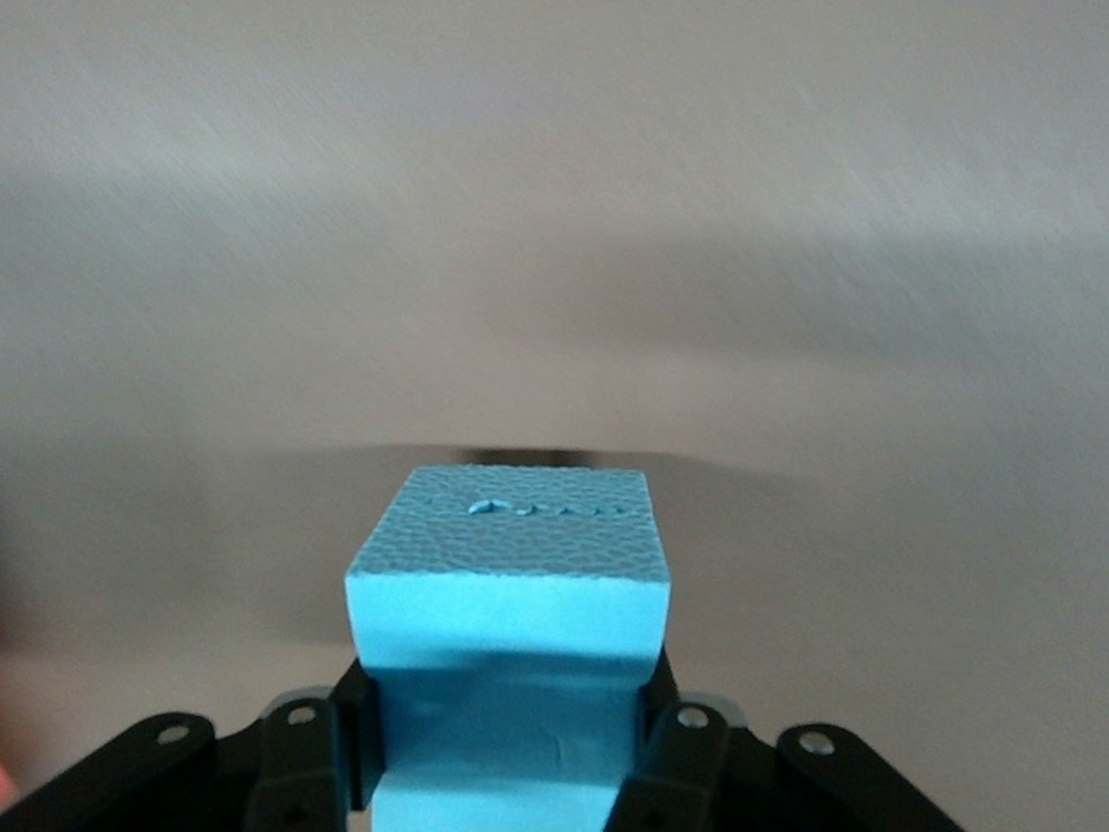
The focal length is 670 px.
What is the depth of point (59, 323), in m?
0.19
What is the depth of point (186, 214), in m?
0.18
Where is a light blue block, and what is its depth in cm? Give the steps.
Location: (510, 588)
Edges: (357, 649), (659, 649)
Apparent span = 659 - 357 = 302 px
True span: about 5.7 cm
Depth = focal length * true span / apparent span = 670 * 5.7 / 302 = 12.6 cm
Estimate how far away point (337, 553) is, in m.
0.20
